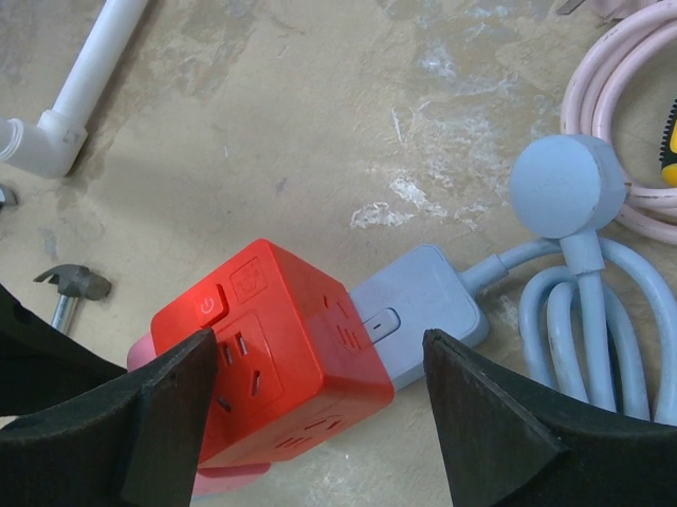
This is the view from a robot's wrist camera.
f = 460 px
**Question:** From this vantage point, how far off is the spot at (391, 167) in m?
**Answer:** 0.239 m

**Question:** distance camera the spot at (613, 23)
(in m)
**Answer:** 0.207 m

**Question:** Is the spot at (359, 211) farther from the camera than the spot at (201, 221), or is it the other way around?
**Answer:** The spot at (201, 221)

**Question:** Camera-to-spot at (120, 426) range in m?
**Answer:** 0.076 m

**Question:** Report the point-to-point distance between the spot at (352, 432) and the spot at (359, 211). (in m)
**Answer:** 0.110 m

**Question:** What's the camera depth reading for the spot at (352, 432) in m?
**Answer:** 0.216 m

